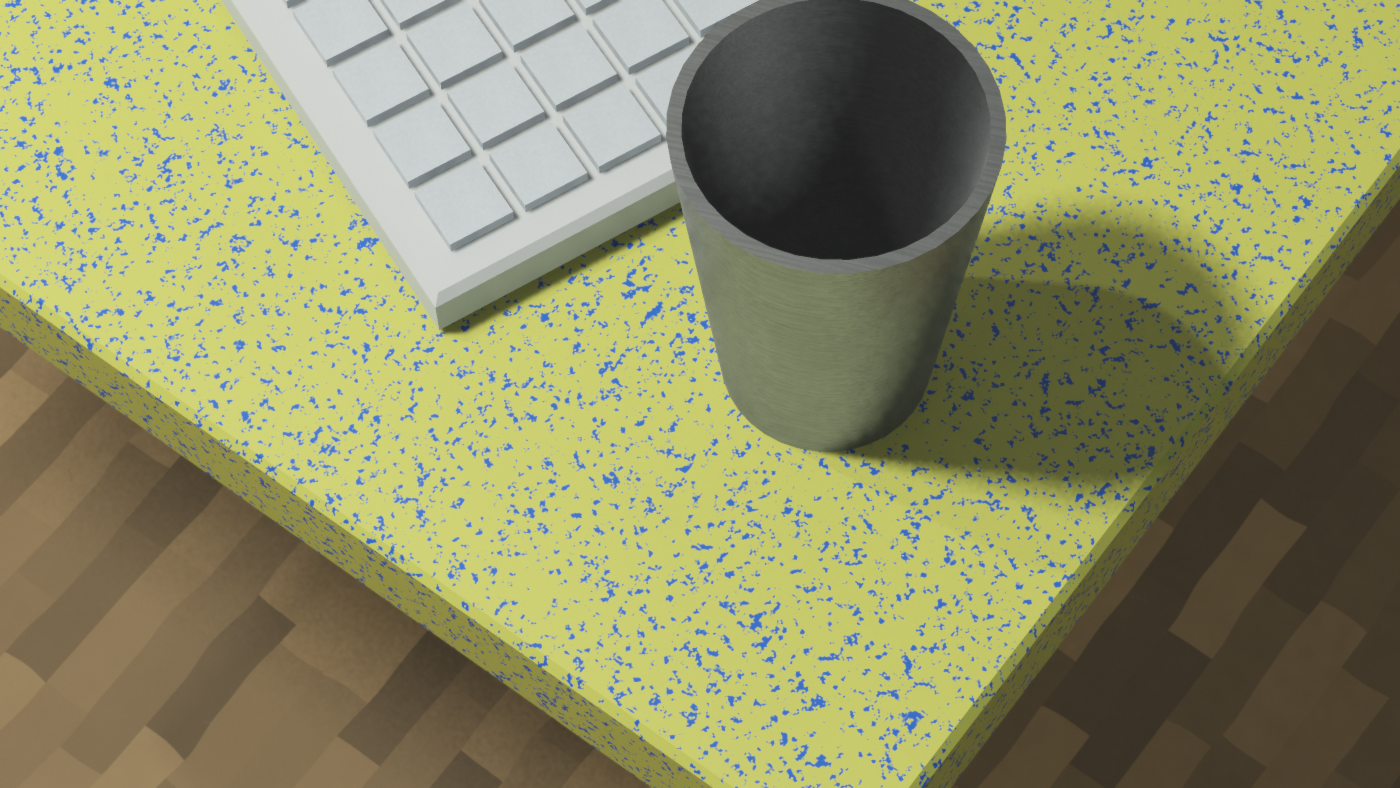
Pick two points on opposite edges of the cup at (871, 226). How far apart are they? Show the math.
Actual size ≈ 5.7 cm
Opposite edges: (686, 226), (980, 226)
Apparent size = 980 - 686 = 294 px
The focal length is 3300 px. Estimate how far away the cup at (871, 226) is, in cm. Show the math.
Depth = focal length · actual size / apparent size = 3300 · 5.7 / 294 = 64.0 cm
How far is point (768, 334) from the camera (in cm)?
66.6
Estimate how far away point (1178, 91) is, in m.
0.761
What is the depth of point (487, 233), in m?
0.729
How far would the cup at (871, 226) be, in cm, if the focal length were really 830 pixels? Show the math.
Depth = focal length · actual size / apparent size = 830 · 5.7 / 294 = 16.1 cm
